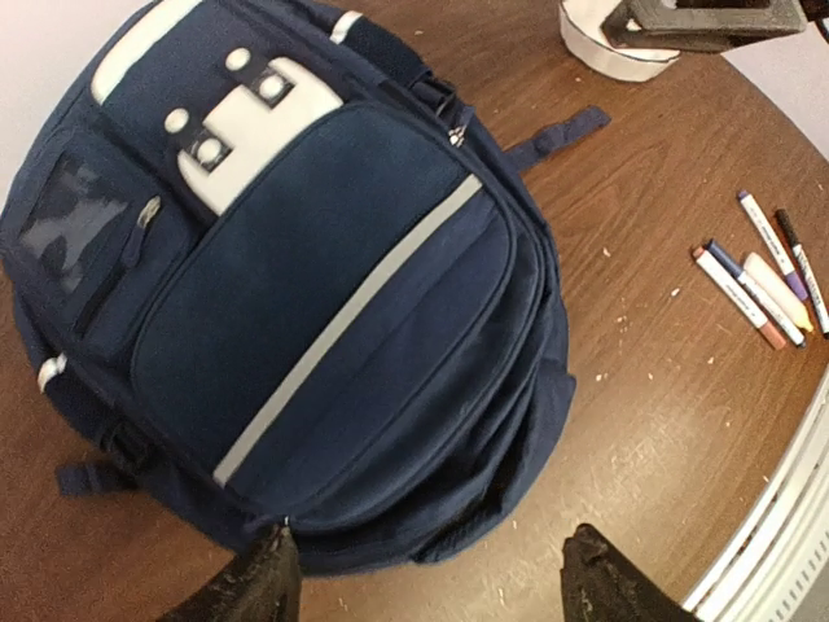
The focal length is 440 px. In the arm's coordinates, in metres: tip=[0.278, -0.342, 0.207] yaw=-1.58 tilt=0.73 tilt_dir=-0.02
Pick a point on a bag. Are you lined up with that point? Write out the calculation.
Bag: at (280, 259)
Where the gripper would land if lowered straight down: (425, 499)
Gap right in the picture ≈ -0.086 m
Gap up in the picture ≈ 0.130 m
Picture right, in the arm's axes = (cos(yaw), sin(yaw)) = (cos(-1.58), sin(-1.58)) = (-0.009, -1.000)
Picture up, in the arm's axes = (-sin(yaw), cos(yaw)) = (1.000, -0.009)
Move = gap right · picture right + gap up · picture up = -0.086 · (-0.009, -1.000) + 0.130 · (1.000, -0.009) = (0.131, 0.085) m
Goal = tip + move = (0.278, -0.342) + (0.131, 0.085) = (0.409, -0.257) m
Distance to move = √(0.131² + 0.085²) = 0.156 m
Lined up (within 0.02 m)? 0.156 ≥ 0.02, so no
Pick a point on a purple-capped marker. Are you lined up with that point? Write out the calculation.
Purple-capped marker: at (775, 246)
Where the gripper would land if lowered straight down: (425, 499)
Gap right in the picture ≈ 0.339 m
Gap up in the picture ≈ 0.196 m
Picture right, in the arm's axes = (cos(yaw), sin(yaw)) = (cos(-1.58), sin(-1.58)) = (-0.009, -1.000)
Picture up, in the arm's axes = (-sin(yaw), cos(yaw)) = (1.000, -0.009)
Move = gap right · picture right + gap up · picture up = 0.339 · (-0.009, -1.000) + 0.196 · (1.000, -0.009) = (0.193, -0.341) m
Goal = tip + move = (0.278, -0.342) + (0.193, -0.341) = (0.471, -0.683) m
Distance to move = √(0.193² + (-0.341)²) = 0.392 m
Lined up (within 0.02 m)? 0.392 ≥ 0.02, so no
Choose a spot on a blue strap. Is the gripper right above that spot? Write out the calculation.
Blue strap: at (84, 478)
Where the gripper would land if lowered straight down: (425, 499)
Gap right in the picture ≈ -0.276 m
Gap up in the picture ≈ -0.021 m (as if seen from straight overhead; perspective puts the point's pixel above the landing spot)
Picture right, in the arm's axes = (cos(yaw), sin(yaw)) = (cos(-1.58), sin(-1.58)) = (-0.009, -1.000)
Picture up, in the arm's axes = (-sin(yaw), cos(yaw)) = (1.000, -0.009)
Move = gap right · picture right + gap up · picture up = -0.276 · (-0.009, -1.000) + (-0.021) · (1.000, -0.009) = (-0.019, 0.276) m
Goal = tip + move = (0.278, -0.342) + (-0.019, 0.276) = (0.259, -0.066) m
Distance to move = √((-0.019)² + 0.276²) = 0.277 m
Lined up (within 0.02 m)? 0.277 ≥ 0.02, so no
